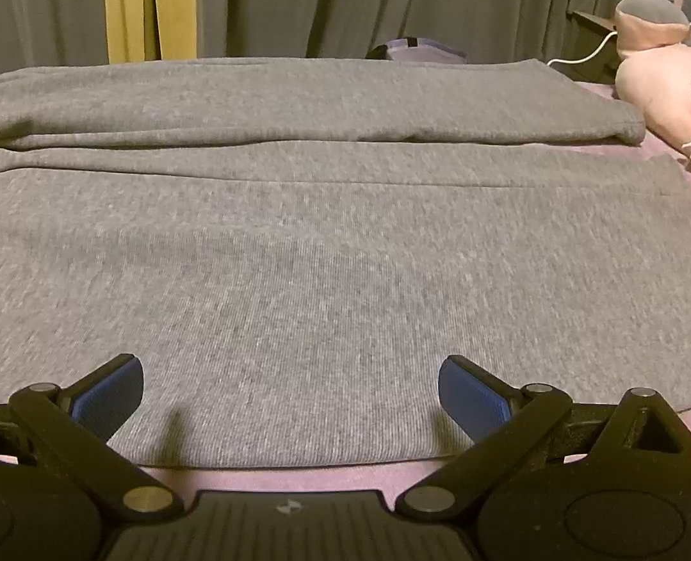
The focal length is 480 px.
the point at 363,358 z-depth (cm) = 20.0
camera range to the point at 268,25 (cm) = 106.4
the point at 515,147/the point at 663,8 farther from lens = point at 663,8
